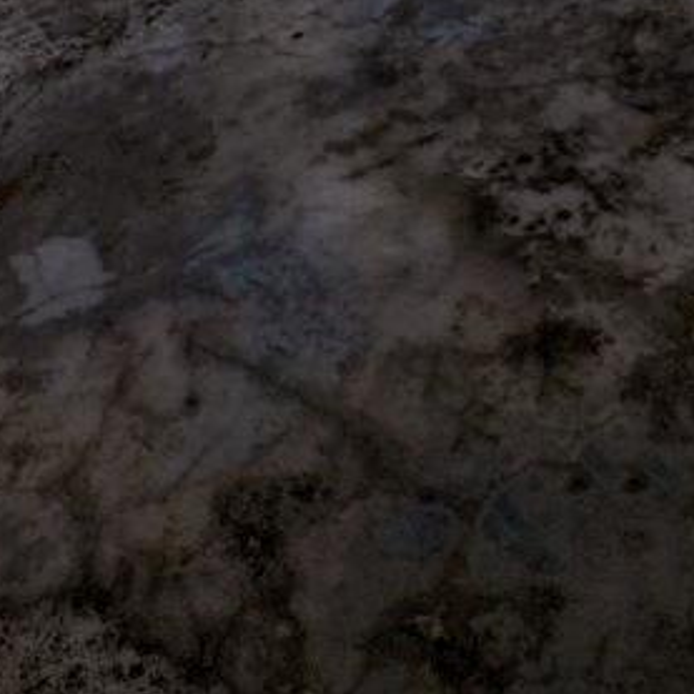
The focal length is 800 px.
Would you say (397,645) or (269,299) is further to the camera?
(269,299)

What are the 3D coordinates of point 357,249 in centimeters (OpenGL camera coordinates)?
(4, 28, -252)

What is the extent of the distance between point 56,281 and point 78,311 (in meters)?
0.18

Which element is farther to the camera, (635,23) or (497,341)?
(635,23)

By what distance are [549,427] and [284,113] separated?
1.62 metres

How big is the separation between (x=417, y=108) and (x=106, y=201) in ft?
3.67

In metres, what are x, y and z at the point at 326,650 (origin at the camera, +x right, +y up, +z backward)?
(-0.04, -0.69, -1.75)

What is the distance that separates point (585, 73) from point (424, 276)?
1.01 m

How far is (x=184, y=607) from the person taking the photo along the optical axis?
1887 millimetres

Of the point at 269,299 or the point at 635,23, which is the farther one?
the point at 635,23

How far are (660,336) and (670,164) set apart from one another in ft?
2.18

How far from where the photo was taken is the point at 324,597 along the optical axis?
1.83 metres

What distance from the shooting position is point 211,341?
2.41 metres

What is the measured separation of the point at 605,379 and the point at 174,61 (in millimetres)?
2227

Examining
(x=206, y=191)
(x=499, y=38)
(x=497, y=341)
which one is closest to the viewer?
(x=497, y=341)

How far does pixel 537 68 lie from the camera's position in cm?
289

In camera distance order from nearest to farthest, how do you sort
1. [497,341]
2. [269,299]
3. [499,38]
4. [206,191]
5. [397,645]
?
1. [397,645]
2. [497,341]
3. [269,299]
4. [206,191]
5. [499,38]

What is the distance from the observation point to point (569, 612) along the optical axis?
169cm

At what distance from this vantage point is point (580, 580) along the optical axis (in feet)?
5.67

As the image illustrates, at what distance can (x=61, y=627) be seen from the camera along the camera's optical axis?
1.92 meters

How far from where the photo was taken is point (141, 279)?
2.64 m

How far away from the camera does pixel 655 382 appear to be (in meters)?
2.01

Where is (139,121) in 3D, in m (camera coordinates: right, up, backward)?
(-0.76, 0.81, -3.17)
